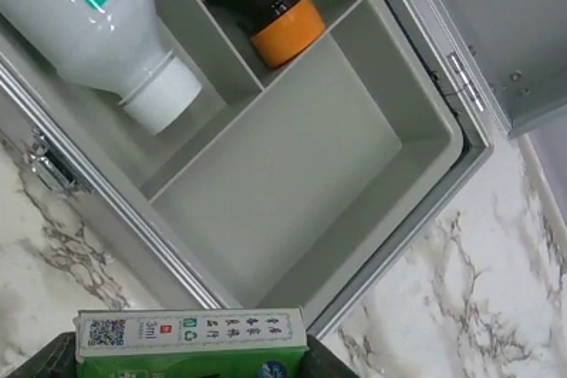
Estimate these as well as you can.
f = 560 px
1. Is the green packet near (161,374) farther from the camera than the orange cap near (300,26), or is it the other way around?
The orange cap.
2. What is the real-world size of the orange cap near (300,26) at its longest? No need to be exact.
27 mm.
3. Jaw opening for the orange cap near (300,26)? No need to be exact.
16 mm.
